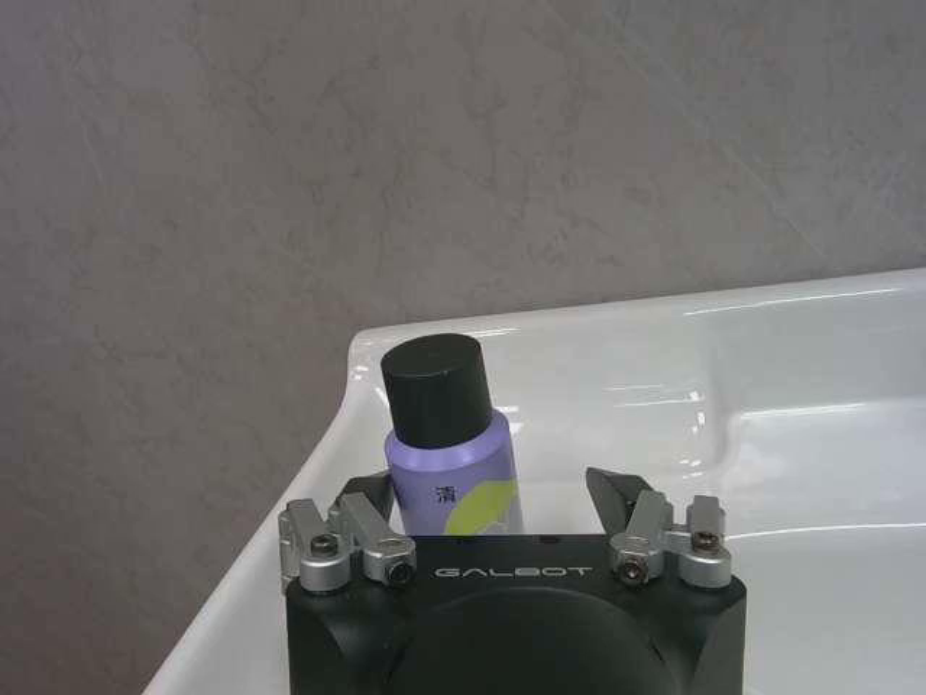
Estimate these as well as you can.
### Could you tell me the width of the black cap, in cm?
3.1 cm

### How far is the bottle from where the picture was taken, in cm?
17.7 cm

